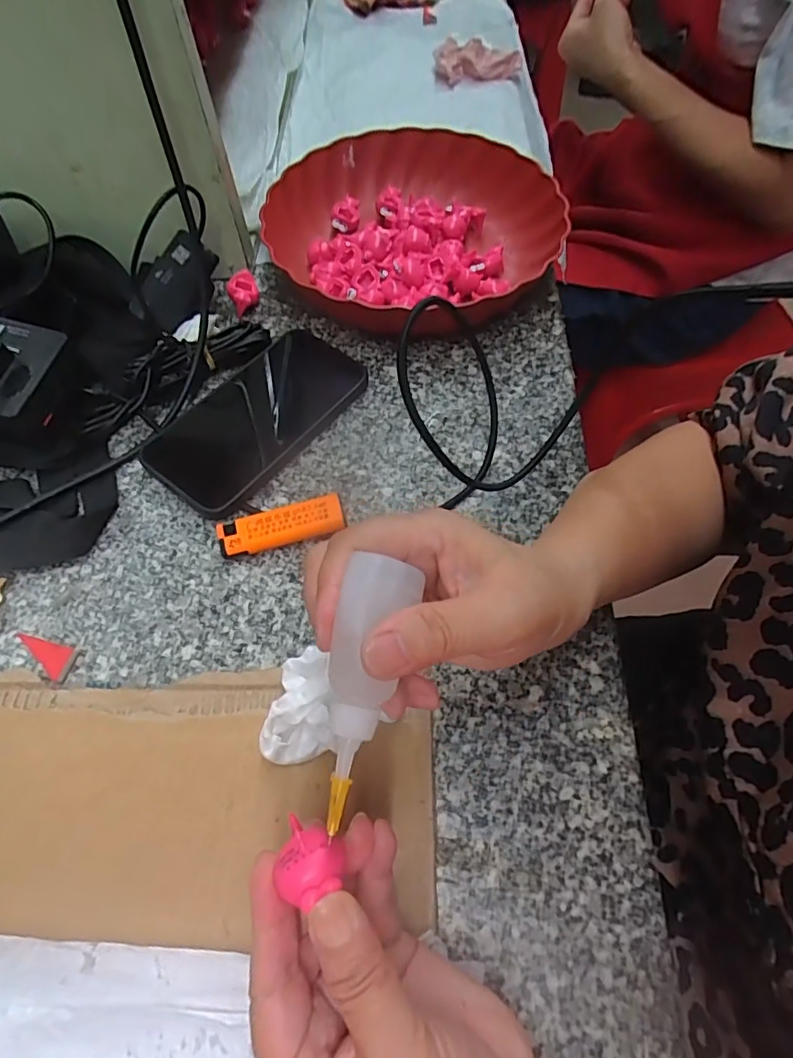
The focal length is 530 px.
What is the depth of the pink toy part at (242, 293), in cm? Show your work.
Edges: (234, 273), (252, 309)
Actual span ≈ 3.4 cm
Span in the image = sqrt((252 - 234)^2 + (309 - 273)^2) = 40 px
Distance = focal length * actual span / span in the image = 530 * 3.4 / 40 = 45.0 cm
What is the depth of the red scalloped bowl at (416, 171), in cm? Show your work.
Edges: (265, 245), (568, 208)
Actual span ≈ 26.9 cm
Span in the image = sqrt((568 - 265)^2 + (245 - 208)^2) = 305 px
Distance = focal length * actual span / span in the image = 530 * 26.9 / 305 = 46.7 cm
